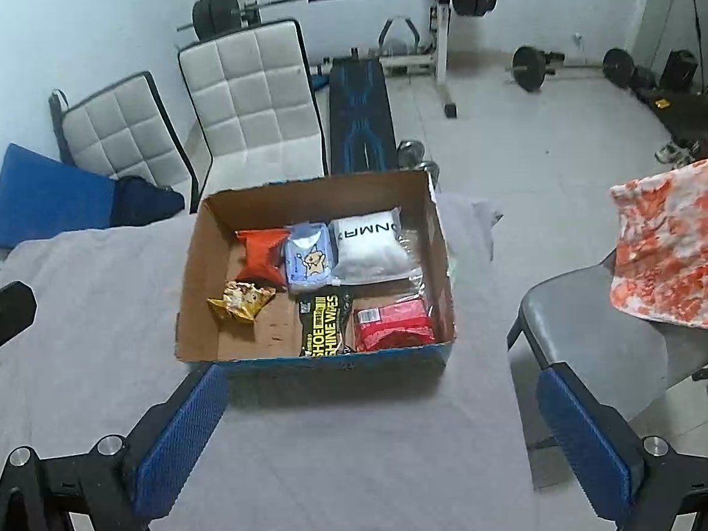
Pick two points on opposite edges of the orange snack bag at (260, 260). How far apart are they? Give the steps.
Actual size ≈ 7.5 cm
Edges: (260, 281), (262, 229)
Size in pixels = √((262 − 260)² + (281 − 229)²) = 52 px
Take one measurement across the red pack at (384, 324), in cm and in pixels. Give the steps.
Actual size ≈ 10.2 cm
Edges: (354, 329), (431, 319)
Size in pixels = √((431 − 354)² + (329 − 319)²) = 78 px
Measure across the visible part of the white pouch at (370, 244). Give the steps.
Actual size ≈ 9.7 cm
Edges: (365, 215), (377, 282)
Size in pixels = √((377 − 365)² + (282 − 215)²) = 68 px
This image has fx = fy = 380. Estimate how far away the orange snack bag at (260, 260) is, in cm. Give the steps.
Distance = focal length × actual size / size in pixels = 380 × 7.5 / 52 = 54.8 cm
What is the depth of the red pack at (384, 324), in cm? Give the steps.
Distance = focal length × actual size / size in pixels = 380 × 10.2 / 78 = 49.7 cm
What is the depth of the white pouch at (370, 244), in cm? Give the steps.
Distance = focal length × actual size / size in pixels = 380 × 9.7 / 68 = 54.2 cm
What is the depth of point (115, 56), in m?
1.105
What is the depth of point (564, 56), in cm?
209.0
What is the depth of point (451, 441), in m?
0.421
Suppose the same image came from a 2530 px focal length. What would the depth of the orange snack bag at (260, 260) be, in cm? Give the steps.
Distance = focal length × actual size / size in pixels = 2530 × 7.5 / 52 = 364.9 cm
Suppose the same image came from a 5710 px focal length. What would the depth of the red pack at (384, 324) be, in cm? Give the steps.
Distance = focal length × actual size / size in pixels = 5710 × 10.2 / 78 = 746.7 cm
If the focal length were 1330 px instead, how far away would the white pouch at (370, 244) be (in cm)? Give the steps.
Distance = focal length × actual size / size in pixels = 1330 × 9.7 / 68 = 189.7 cm
